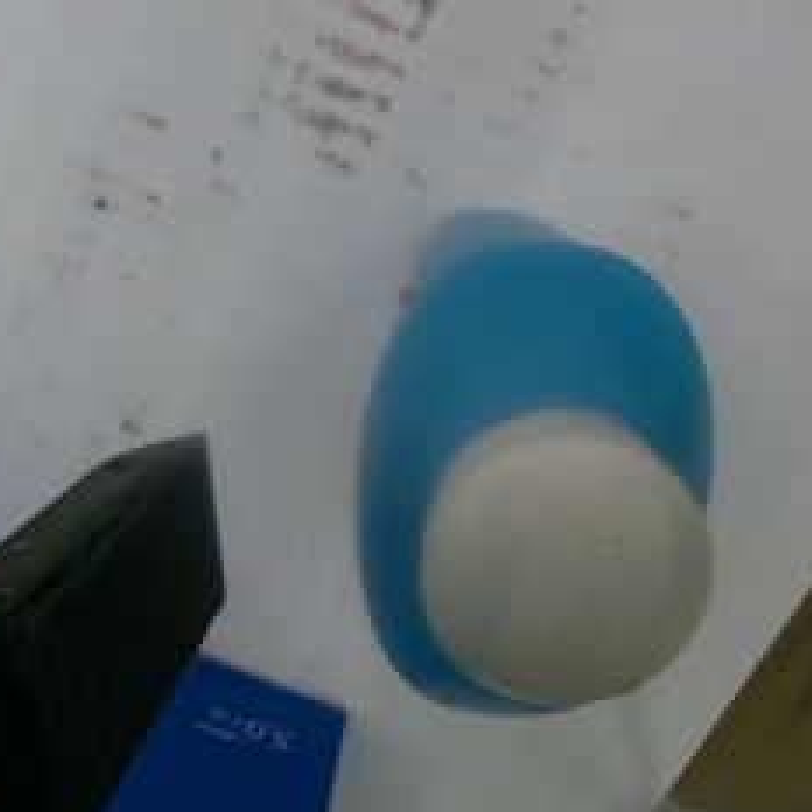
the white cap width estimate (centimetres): 3.2
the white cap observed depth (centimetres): 7.3
